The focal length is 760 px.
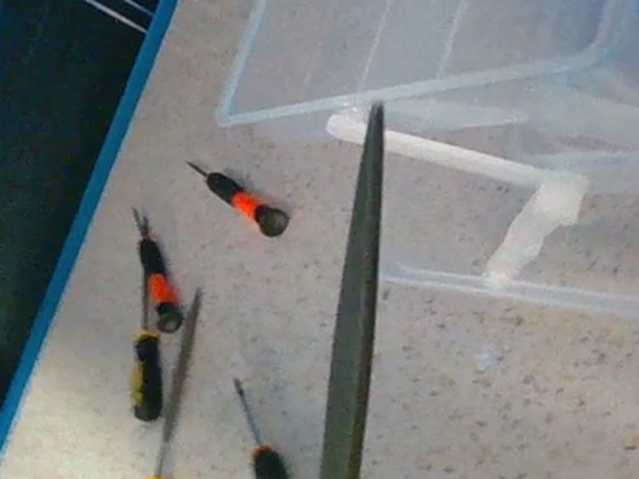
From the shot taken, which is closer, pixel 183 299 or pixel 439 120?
pixel 439 120

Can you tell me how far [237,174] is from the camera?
47.0 centimetres

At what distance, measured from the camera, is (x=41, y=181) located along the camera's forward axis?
69.8cm

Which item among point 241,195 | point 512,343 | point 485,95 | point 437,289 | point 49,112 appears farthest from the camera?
point 49,112

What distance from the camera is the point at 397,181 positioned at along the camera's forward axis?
1.142ft

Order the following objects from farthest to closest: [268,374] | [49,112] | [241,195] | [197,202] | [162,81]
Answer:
[49,112] > [162,81] > [197,202] > [241,195] > [268,374]

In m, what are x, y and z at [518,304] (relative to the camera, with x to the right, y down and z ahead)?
(0.071, 0.024, 0.272)

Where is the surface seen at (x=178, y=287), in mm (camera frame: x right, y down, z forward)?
(-90, 31, 478)

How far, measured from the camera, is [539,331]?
26.1 cm

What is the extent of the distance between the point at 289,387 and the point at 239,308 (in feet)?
0.24

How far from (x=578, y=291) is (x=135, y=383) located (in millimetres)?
284

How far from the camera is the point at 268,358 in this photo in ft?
1.23

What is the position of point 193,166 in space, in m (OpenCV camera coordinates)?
(-0.086, -0.050, 0.512)

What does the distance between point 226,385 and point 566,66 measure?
31.0 centimetres

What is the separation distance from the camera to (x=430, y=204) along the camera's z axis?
326 mm

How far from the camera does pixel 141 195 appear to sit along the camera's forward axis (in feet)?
1.90

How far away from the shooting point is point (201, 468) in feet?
1.27

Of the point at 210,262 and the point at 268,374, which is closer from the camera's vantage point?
the point at 268,374

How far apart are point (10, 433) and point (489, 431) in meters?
0.49

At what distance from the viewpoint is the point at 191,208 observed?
19.81 inches

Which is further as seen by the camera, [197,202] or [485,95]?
[197,202]

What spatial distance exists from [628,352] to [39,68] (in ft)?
1.98

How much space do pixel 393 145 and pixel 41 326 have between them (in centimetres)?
60.3
